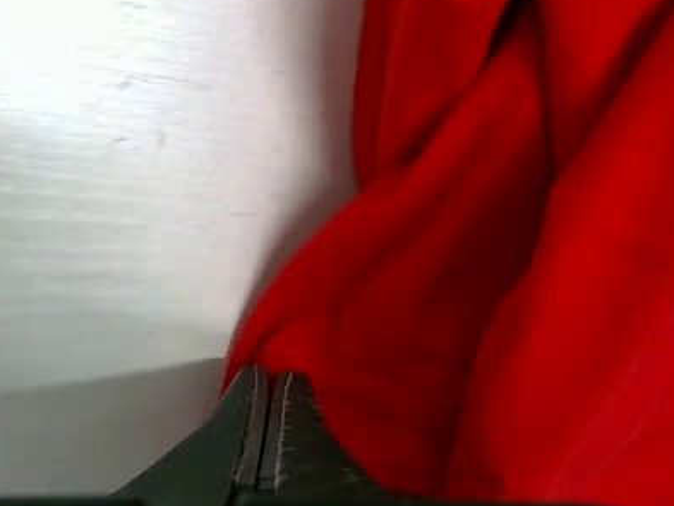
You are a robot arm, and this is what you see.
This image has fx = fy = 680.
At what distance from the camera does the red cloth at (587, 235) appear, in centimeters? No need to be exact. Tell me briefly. Close to 15 cm.
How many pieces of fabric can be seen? There appears to be one piece of fabric.
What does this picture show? It shows a close view of crumpled red cloth on a pale surface, with the dark tips of a gripper at the bottom edge.
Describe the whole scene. A bright, folded textile fills most of the right side of the view, lying on a whitish surface with faint marks. Dark gripper fingers reach in from the bottom and meet its edge, and soft shadows fall across the surface.
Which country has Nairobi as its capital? Kenya
